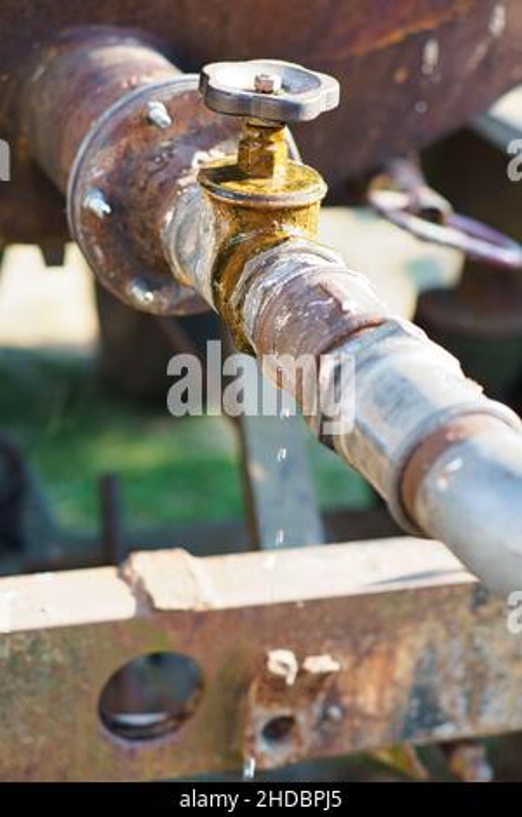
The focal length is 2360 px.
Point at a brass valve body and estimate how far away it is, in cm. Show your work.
Position in the image: (256, 207)
Opposite edges: (237, 345), (279, 124)
Size in pixels = √((279 - 237)² + (345 - 124)²) = 225 px
True size ≈ 11.5 cm
Depth = focal length × true size / size in pixels = 2360 × 11.5 / 225 = 120.6 cm
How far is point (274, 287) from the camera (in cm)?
115.7
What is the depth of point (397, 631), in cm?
139.0
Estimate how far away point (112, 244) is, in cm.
136.5
